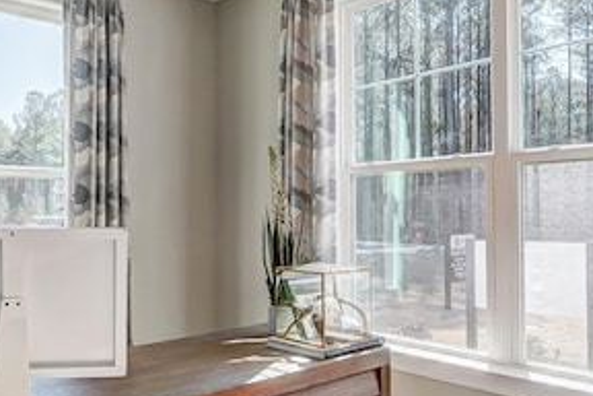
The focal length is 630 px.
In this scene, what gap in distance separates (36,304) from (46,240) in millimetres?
149

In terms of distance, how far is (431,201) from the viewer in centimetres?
306

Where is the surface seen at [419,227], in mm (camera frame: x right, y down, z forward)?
(588, 150, 3106)

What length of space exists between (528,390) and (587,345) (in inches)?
11.4

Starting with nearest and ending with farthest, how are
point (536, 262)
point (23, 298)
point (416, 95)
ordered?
point (23, 298) < point (536, 262) < point (416, 95)

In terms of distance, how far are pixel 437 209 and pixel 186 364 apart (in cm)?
157

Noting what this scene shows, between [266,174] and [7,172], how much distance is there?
1.47 metres

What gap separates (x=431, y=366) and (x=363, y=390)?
0.87 m

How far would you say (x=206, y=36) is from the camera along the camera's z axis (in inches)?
164

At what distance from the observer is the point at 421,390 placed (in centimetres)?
296

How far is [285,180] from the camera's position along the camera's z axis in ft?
11.2

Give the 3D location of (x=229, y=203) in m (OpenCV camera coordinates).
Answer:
(-0.45, 0.04, 4.07)

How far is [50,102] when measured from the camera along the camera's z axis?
344 centimetres

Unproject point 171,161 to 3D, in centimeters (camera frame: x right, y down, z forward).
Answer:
(-80, -23, 394)

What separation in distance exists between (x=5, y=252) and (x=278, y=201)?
1.54 metres

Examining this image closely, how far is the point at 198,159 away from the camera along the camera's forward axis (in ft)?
13.4

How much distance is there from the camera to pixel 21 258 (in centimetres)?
137

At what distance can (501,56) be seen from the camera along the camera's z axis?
2.80 metres

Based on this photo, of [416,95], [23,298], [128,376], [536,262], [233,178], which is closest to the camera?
[23,298]

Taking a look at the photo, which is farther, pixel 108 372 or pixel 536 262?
pixel 536 262

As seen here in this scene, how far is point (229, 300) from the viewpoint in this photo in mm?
4016

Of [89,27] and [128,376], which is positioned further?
[89,27]

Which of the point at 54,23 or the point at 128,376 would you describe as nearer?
the point at 128,376
